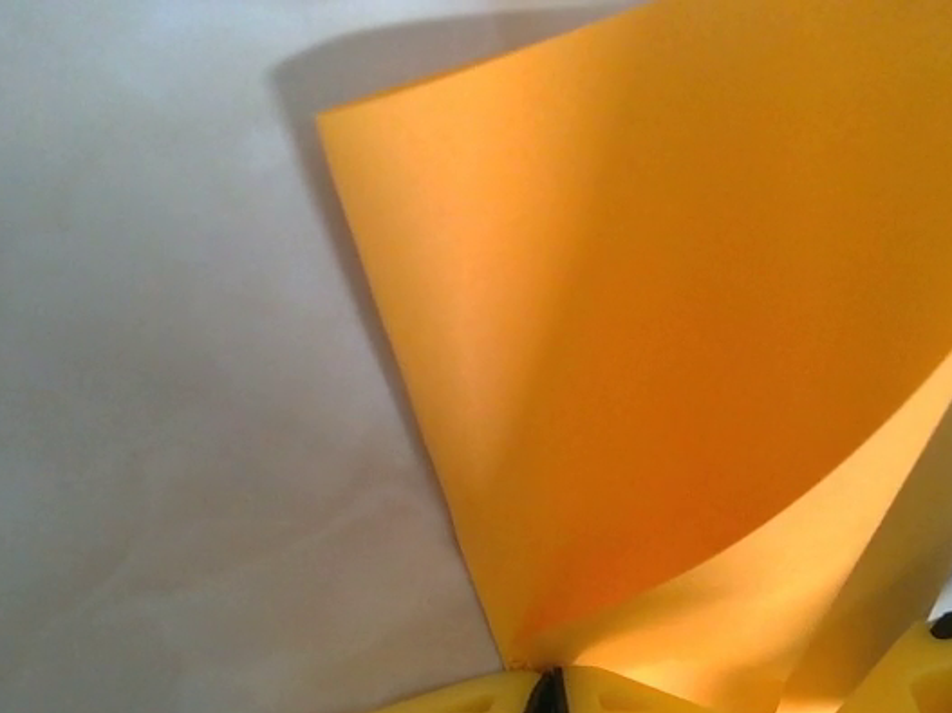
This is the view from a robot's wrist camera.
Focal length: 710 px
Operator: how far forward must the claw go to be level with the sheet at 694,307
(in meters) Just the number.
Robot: 0.007
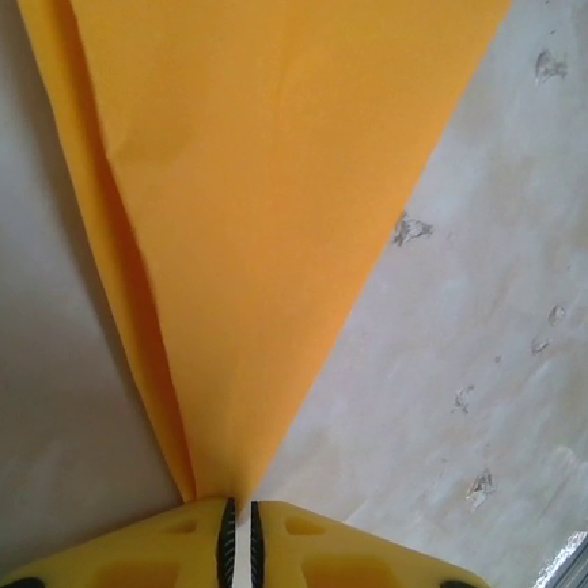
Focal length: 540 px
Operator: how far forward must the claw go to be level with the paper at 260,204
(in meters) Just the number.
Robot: 0.010
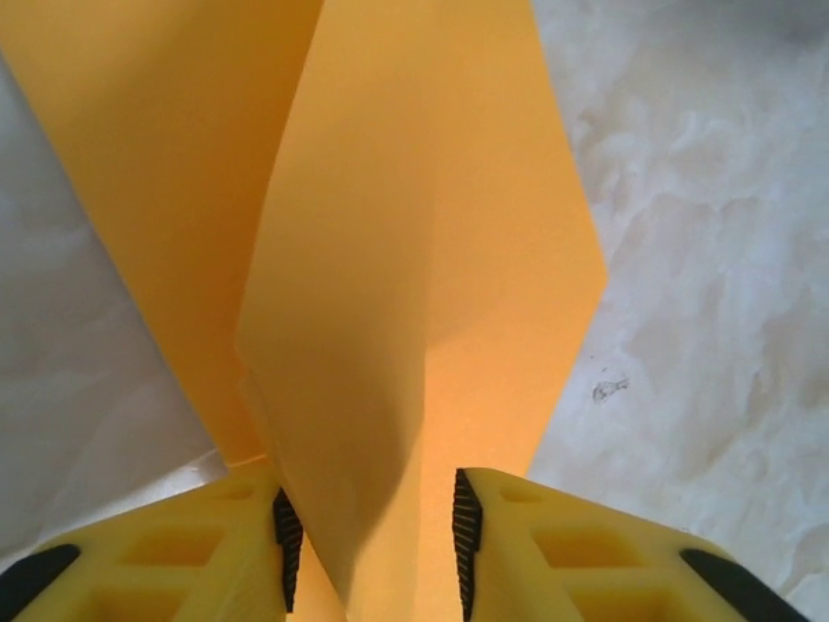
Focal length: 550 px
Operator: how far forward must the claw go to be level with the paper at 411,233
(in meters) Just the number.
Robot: 0.024
